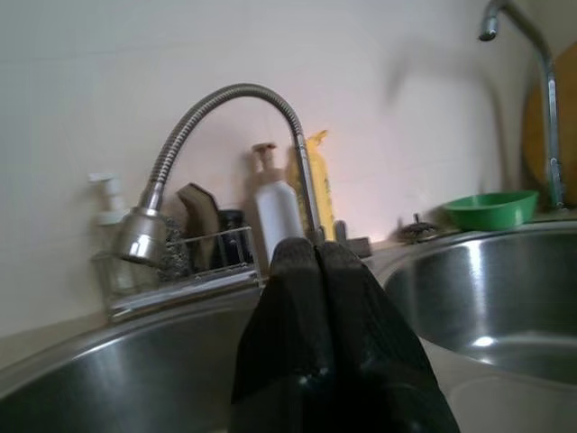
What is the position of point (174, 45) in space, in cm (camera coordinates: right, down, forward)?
(-16.5, -24.4, 51.4)

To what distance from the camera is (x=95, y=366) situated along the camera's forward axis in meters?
0.394

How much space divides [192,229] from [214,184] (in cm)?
8.5

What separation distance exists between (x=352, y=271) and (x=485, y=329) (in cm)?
53.4

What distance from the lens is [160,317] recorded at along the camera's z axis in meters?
0.448

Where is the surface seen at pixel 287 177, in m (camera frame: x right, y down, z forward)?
(-0.005, -0.058, 0.523)

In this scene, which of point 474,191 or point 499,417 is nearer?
point 499,417

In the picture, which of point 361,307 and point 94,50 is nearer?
point 361,307

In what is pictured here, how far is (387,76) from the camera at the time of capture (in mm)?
605

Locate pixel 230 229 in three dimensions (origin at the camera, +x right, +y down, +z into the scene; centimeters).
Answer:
(-8.1, 1.6, 49.1)

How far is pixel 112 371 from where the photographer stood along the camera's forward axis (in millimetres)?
402

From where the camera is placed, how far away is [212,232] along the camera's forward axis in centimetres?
46.6

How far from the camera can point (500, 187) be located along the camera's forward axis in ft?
2.233

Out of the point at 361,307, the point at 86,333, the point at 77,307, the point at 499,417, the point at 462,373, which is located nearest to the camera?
the point at 361,307

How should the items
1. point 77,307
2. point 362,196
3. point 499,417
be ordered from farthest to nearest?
point 362,196
point 77,307
point 499,417

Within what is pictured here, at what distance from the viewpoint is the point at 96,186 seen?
0.490m

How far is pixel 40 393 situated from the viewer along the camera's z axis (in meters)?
0.356

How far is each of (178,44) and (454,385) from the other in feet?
1.722

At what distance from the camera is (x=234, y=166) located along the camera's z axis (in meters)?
0.540

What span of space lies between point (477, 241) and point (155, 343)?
1.519 feet

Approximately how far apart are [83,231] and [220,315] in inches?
8.79

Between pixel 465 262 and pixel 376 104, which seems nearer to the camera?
pixel 465 262

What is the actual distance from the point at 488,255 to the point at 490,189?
0.200 m
